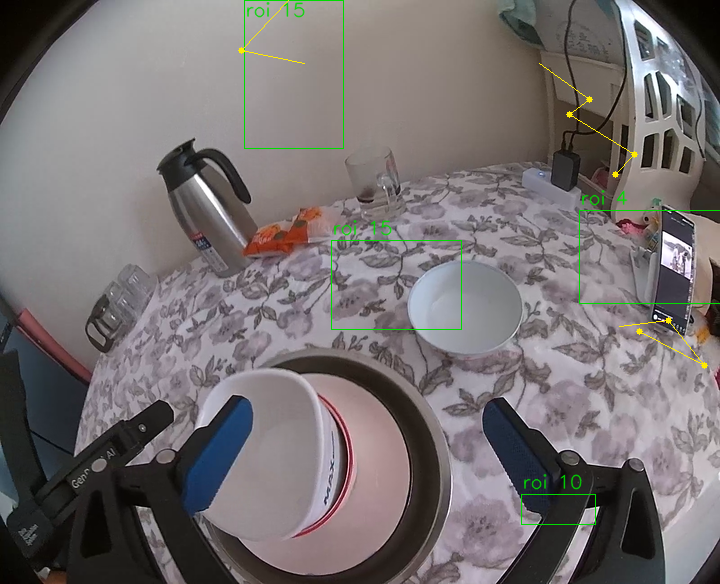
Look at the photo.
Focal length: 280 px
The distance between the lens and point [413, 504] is 15.8 cm.
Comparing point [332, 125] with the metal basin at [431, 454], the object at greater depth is point [332, 125].
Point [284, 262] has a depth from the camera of 46.9 cm.
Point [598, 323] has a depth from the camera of 24.1 cm.
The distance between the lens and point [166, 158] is 32.7 cm.
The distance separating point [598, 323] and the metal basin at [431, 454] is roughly 25.3 cm.
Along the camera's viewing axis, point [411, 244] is 40.2 cm out.
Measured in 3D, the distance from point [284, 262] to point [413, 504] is 42.3 cm.
